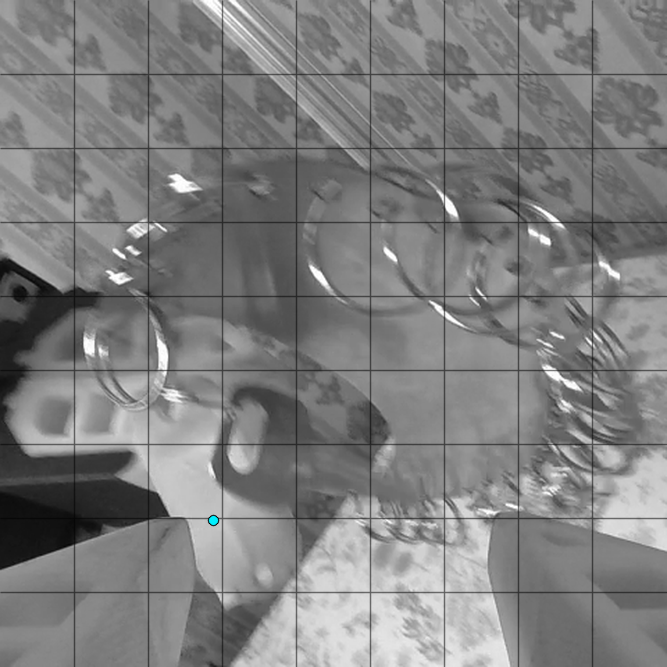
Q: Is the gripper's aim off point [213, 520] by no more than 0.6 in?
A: nope
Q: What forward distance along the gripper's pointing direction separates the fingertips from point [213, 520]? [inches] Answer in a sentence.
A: Point [213, 520] lies ahead of the gripper tips, along the gripper axis, by 0.6 in.
